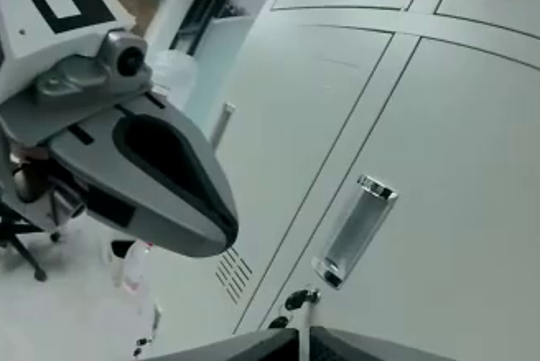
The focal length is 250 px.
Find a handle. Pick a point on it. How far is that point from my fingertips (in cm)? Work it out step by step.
Where the fingertips would meet: at (287, 321), depth ≈ 10.7 cm
Handle: at (351, 229), depth ≈ 23.8 cm
Ahead = object depth − fingertip depth = 23.8 − 10.7 = 13.1 cm
Right of the fingertips ≈ 5.4 cm
Down from the fingertips ≈ -2.8 cm
Total distance = √(ahead² + right² + down²) = √(13.1² + 5.4² + (-2.8)²) = 14.4 cm
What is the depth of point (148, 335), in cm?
56.7
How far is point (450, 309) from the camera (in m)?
0.175
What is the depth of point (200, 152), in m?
0.159
